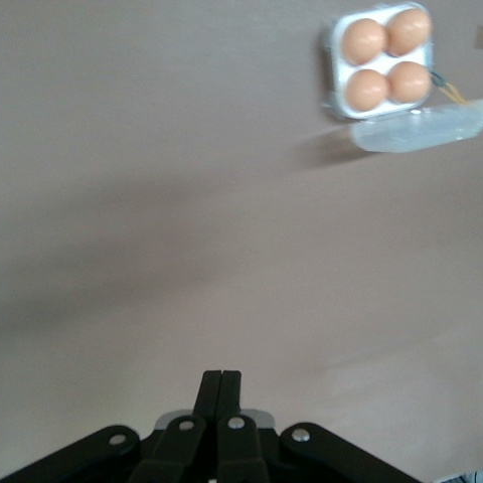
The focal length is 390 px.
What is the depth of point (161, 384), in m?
0.525
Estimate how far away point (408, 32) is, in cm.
37.1
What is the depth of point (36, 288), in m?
0.446
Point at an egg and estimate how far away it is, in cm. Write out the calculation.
Pixel: (365, 35)
Endpoints: (353, 22), (371, 58)
Size in the image = √((371 − 353)² + (58 − 22)²) = 40 px
Physical size ≈ 3.8 cm
Distance = focal length × physical size ÷ size in the image = 390 × 3.8 ÷ 40 = 37.0 cm
